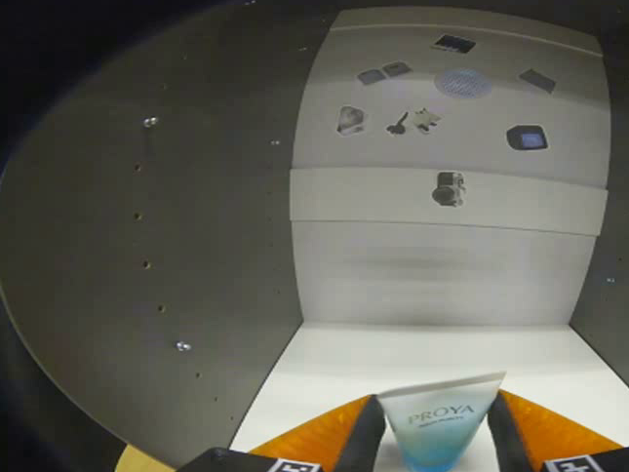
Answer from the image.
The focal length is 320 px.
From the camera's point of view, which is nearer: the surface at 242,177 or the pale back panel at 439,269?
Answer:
surface at 242,177
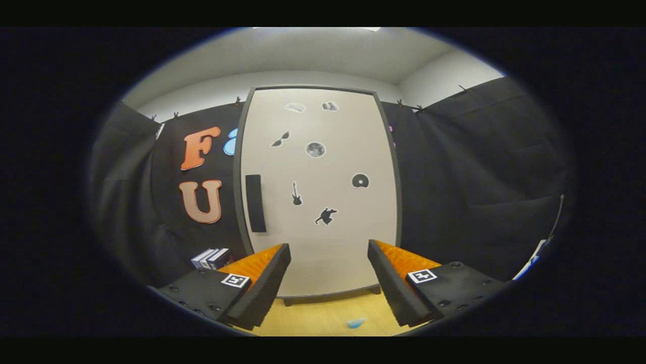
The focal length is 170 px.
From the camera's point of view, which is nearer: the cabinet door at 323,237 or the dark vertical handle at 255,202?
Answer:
dark vertical handle
